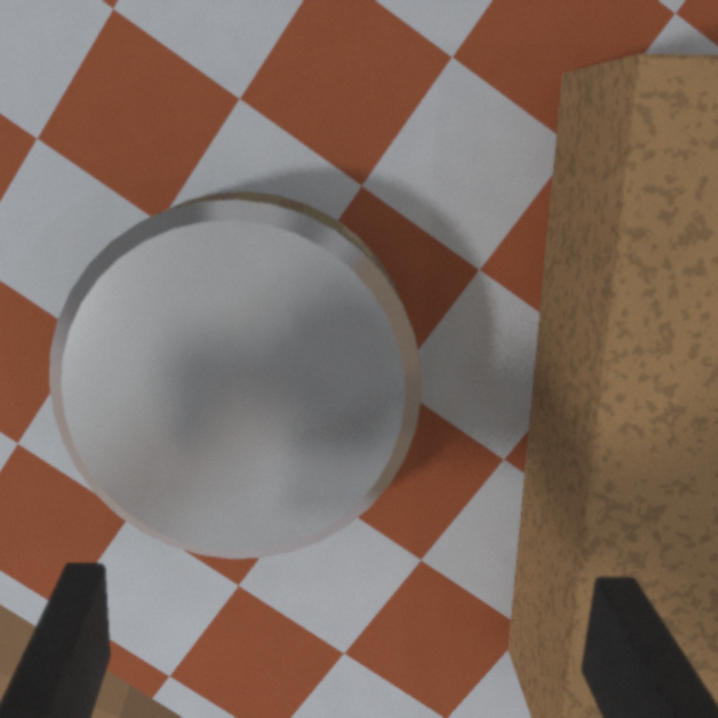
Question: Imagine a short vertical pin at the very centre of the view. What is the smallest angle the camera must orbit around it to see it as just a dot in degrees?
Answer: 15

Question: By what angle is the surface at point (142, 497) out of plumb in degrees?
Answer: 90

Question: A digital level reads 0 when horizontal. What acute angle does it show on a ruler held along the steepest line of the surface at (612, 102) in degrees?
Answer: 90

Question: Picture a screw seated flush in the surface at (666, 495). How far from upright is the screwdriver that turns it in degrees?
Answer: 0

